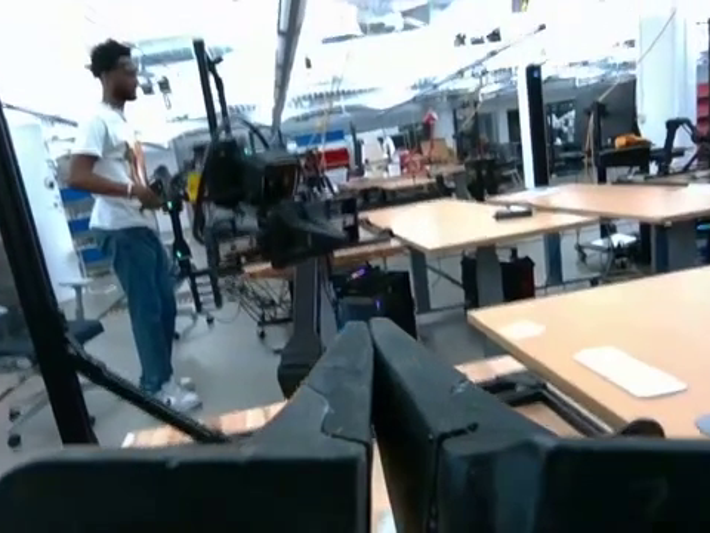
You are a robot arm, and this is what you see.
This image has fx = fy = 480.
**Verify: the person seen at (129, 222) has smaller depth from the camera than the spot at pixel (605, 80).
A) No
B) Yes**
B) Yes

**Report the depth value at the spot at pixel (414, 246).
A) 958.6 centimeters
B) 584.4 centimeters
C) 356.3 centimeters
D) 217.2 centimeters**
D) 217.2 centimeters

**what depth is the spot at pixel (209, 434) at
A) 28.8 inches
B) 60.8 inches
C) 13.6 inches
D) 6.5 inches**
A) 28.8 inches

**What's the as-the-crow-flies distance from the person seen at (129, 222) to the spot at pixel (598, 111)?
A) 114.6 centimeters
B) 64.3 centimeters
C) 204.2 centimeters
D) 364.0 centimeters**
D) 364.0 centimeters

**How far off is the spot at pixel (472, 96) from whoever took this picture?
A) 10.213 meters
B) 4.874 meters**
B) 4.874 meters

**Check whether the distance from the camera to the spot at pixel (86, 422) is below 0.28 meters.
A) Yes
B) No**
B) No

